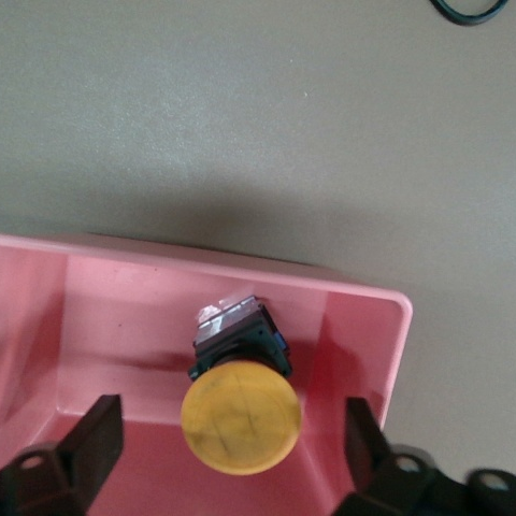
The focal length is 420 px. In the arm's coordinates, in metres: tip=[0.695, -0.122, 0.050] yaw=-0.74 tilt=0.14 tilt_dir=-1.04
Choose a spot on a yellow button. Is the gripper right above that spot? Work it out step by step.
Yellow button: pixel (241, 419)
Going straight down, the gripper lands at: (237, 411)
Gap right in the picture ≈ -0.002 m
Gap up in the picture ≈ 0.014 m
Picture right, in the arm's axes = (cos(yaw), sin(yaw)) = (cos(-0.74), sin(-0.74)) = (0.738, -0.674)
Picture up, in the arm's axes = (-sin(yaw), cos(yaw)) = (0.674, 0.738)
Move = gap right × picture right + gap up × picture up = -0.002 × (0.738, -0.674) + 0.014 × (0.674, 0.738) = (0.008, 0.012) m
Goal = tip + move = (0.695, -0.122) + (0.008, 0.012) = (0.703, -0.110) m
Distance to move = √(0.008² + 0.012²) = 0.014 m
Lined up (within 0.02 m)? 0.014 < 0.02, so yes
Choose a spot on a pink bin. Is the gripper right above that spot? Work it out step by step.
Pink bin: pixel (15, 323)
Going straight down, the gripper lands at: (237, 411)
Gap right in the picture ≈ -0.080 m
Gap up in the picture ≈ 0.040 m
Picture right, in the arm's axes = (cos(yaw), sin(yaw)) = (cos(-0.74), sin(-0.74)) = (0.738, -0.674)
Picture up, in the arm's axes = (-sin(yaw), cos(yaw)) = (0.674, 0.738)
Move = gap right × picture right + gap up × picture up = -0.080 × (0.738, -0.674) + 0.040 × (0.674, 0.738) = (-0.032, 0.083) m
Goal = tip + move = (0.695, -0.122) + (-0.032, 0.083) = (0.663, -0.039) m
Distance to move = √((-0.032)² + 0.083²) = 0.089 m
Lined up (within 0.02 m)? 0.089 ≥ 0.02, so no
